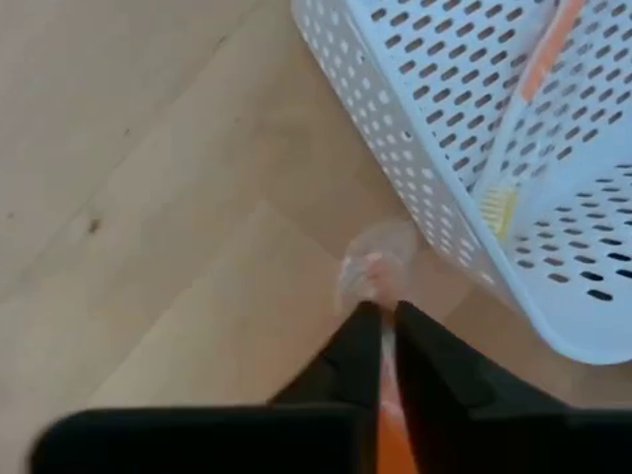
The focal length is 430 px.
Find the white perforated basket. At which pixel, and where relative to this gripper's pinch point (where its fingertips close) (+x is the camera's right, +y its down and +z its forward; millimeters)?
(551, 171), offset (83, -48, 67)

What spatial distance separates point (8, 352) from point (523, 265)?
0.194 m

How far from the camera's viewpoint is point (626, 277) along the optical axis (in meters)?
0.123

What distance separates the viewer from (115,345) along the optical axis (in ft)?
0.548

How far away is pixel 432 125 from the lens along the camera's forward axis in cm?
16.7

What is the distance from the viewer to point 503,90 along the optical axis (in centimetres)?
16.9

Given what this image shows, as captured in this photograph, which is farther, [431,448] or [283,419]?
[431,448]

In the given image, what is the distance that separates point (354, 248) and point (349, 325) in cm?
8.5

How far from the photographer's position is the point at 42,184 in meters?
0.156

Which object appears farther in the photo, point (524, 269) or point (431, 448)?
point (524, 269)

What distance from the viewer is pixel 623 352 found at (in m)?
0.100

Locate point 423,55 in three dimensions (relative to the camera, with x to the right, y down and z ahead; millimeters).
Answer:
(42, -70, 163)

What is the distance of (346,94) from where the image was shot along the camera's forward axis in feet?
0.480

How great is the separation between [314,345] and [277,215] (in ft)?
0.183

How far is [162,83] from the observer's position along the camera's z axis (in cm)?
15.6

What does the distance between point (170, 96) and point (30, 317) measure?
0.315ft

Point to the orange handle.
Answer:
(387, 403)

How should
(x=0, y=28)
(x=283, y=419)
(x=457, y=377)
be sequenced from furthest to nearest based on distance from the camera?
(x=0, y=28), (x=457, y=377), (x=283, y=419)

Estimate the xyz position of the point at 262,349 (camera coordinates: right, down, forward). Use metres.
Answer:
(-0.021, 0.046, 0.174)
